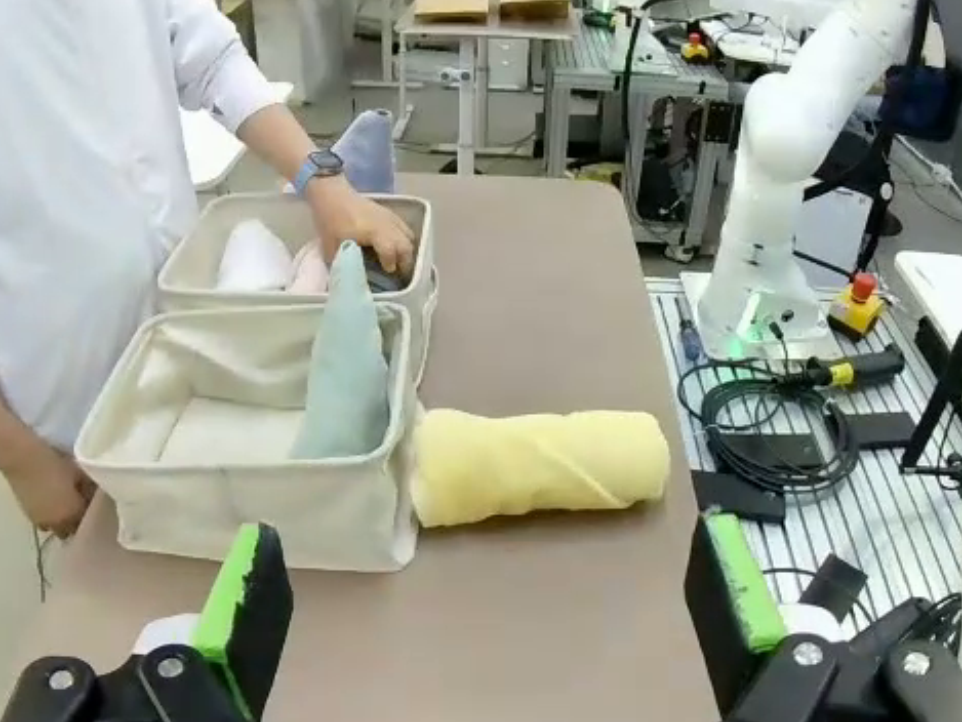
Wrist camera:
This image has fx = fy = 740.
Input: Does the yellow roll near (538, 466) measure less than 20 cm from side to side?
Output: Yep.
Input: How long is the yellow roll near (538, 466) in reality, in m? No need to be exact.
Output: About 0.23 m.
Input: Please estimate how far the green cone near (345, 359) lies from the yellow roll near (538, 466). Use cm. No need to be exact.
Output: About 19 cm.
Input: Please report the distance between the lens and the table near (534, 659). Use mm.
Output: About 555 mm.
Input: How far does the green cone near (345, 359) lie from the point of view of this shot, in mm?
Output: About 635 mm.
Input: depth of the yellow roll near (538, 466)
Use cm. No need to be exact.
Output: About 63 cm.
